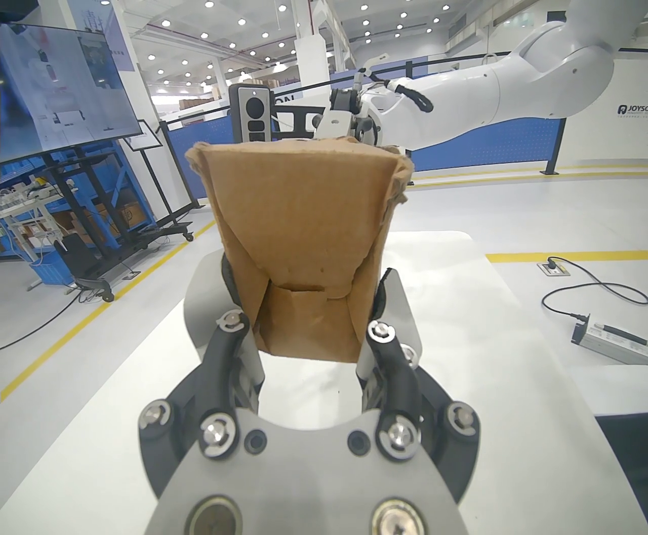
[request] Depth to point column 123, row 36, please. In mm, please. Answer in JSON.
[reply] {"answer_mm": 2324}
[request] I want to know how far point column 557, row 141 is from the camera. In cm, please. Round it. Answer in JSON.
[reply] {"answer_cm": 213}
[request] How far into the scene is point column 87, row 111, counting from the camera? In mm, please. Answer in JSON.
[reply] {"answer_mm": 1679}
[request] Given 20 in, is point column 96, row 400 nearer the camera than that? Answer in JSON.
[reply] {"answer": true}
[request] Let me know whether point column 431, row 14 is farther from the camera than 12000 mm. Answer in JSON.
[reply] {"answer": false}
